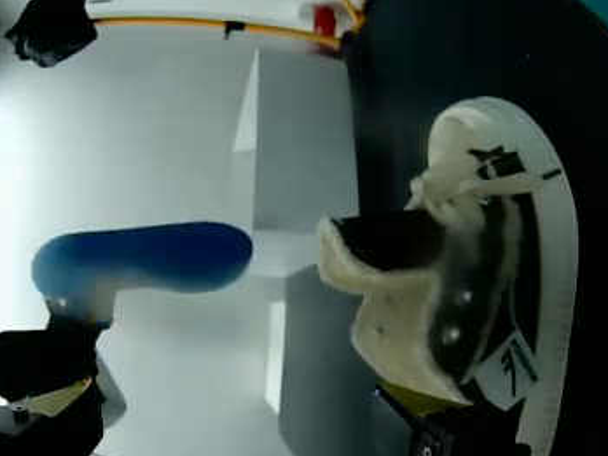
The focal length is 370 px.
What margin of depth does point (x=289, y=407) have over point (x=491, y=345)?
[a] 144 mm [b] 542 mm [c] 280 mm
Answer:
b
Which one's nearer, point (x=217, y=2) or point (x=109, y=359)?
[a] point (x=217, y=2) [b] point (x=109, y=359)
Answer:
b
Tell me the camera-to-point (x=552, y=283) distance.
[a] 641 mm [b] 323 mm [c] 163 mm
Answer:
c
